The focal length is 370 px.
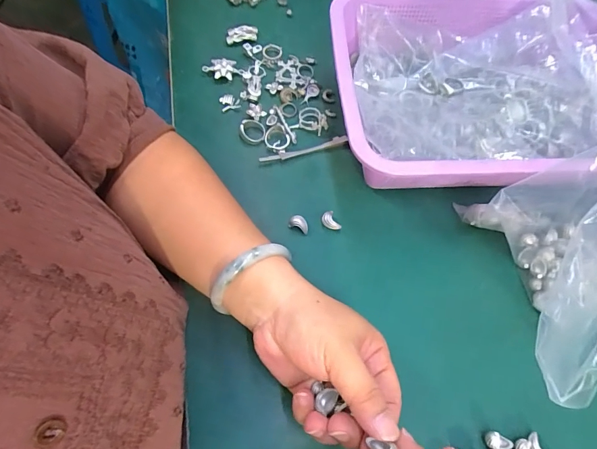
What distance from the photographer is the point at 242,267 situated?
25.5 cm

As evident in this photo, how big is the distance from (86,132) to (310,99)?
0.789ft

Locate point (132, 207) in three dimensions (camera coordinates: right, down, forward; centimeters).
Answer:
(-12.7, -1.3, 28.7)

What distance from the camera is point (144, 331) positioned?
0.743ft

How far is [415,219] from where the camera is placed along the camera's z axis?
1.215 ft

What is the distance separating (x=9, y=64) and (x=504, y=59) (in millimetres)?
427

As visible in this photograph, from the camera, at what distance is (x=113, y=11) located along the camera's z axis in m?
0.810

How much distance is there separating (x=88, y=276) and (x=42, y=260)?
2.4 cm

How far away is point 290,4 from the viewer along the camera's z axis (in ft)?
1.581

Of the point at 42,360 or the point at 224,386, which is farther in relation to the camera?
the point at 224,386

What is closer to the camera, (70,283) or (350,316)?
(70,283)

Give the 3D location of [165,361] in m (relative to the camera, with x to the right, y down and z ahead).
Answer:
(-0.084, 0.086, 0.237)

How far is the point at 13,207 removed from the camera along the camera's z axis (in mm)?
177

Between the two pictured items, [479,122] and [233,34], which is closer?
[479,122]

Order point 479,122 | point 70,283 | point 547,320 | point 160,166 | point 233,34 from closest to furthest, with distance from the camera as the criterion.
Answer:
point 70,283
point 547,320
point 160,166
point 479,122
point 233,34

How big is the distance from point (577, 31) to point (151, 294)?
0.431m

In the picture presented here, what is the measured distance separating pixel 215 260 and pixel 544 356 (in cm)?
21.1

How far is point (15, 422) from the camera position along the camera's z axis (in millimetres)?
166

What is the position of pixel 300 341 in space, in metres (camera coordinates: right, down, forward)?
(0.001, 0.071, 0.226)

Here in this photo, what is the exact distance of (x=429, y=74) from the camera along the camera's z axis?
1.306 feet

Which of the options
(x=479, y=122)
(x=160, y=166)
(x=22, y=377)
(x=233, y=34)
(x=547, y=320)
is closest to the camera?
(x=22, y=377)

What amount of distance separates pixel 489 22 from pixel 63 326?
0.471m

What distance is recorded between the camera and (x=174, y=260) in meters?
0.289
